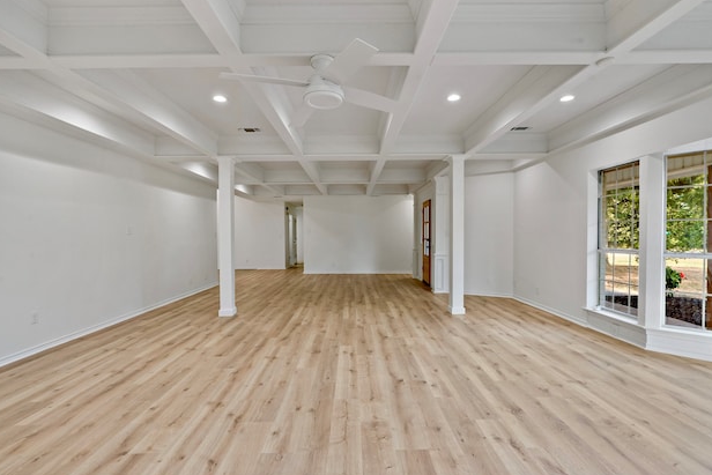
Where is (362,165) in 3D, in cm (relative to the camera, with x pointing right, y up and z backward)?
(14, 165, -674)

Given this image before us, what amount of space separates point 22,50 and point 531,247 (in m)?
6.73

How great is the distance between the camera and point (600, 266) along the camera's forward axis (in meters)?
4.13

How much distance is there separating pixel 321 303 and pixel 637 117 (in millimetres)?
5240

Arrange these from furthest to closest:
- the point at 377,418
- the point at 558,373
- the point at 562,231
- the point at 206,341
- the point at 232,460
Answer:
1. the point at 562,231
2. the point at 206,341
3. the point at 558,373
4. the point at 377,418
5. the point at 232,460

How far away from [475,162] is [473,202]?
2.75 feet

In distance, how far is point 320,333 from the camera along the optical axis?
12.9 ft

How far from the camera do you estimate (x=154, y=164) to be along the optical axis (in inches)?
211

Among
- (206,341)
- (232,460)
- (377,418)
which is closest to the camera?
(232,460)

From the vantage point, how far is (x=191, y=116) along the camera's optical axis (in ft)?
13.4

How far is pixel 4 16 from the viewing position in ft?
6.40

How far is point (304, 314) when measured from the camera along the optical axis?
4.86 meters

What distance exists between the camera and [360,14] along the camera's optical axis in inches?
86.1

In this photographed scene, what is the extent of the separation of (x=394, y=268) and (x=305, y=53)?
27.0 feet

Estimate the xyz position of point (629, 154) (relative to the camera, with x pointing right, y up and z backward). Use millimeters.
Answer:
(3301, 1002, -3518)

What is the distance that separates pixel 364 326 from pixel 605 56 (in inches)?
149

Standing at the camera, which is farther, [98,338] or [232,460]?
[98,338]

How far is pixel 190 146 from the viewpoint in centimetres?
440

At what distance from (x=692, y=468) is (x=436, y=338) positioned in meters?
2.27

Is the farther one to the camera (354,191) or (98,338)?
(354,191)

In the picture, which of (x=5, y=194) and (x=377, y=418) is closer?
(x=377, y=418)

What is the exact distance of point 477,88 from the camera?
328cm

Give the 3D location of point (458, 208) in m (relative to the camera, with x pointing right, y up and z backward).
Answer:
(1.74, 0.49, -4.97)
